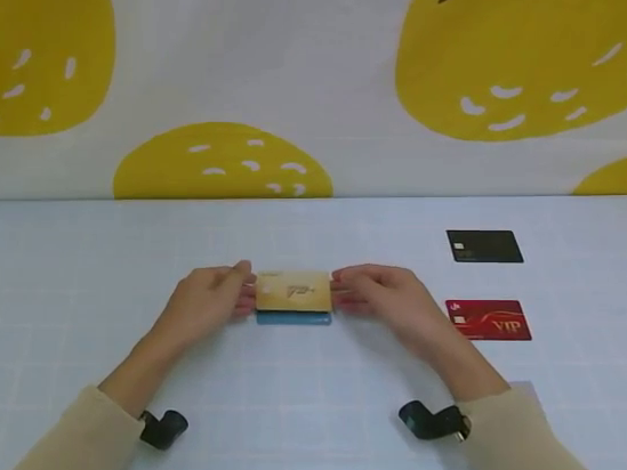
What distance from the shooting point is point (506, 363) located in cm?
64.7

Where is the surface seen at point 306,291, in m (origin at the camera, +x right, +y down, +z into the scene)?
(-0.010, 0.073, 0.630)

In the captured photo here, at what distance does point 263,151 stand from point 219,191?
0.361 feet

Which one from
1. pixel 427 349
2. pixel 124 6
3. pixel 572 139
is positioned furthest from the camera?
pixel 572 139

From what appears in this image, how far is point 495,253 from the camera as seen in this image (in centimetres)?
72.3

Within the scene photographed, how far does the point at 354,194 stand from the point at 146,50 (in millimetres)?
374

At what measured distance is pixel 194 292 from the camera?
513 mm

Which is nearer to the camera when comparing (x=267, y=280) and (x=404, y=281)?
(x=404, y=281)

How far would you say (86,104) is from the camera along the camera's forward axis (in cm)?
56.6

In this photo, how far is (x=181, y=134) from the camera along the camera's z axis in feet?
2.055

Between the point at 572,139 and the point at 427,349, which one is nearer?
the point at 427,349

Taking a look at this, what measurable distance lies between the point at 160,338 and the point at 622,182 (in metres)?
0.656

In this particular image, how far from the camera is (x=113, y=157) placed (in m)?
0.645

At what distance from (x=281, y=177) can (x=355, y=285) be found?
8.46 inches

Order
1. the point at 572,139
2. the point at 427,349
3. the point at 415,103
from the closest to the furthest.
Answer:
1. the point at 427,349
2. the point at 415,103
3. the point at 572,139

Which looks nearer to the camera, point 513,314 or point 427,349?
point 427,349

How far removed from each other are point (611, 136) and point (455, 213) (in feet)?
0.668

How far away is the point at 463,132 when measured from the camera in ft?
2.192

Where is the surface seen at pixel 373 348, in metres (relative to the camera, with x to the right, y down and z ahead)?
(0.063, 0.140, 0.617)

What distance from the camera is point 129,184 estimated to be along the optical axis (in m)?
0.693

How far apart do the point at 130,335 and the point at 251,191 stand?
0.890 ft

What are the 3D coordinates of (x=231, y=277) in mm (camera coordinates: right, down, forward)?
(-83, 48, 532)

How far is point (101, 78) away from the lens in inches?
21.30
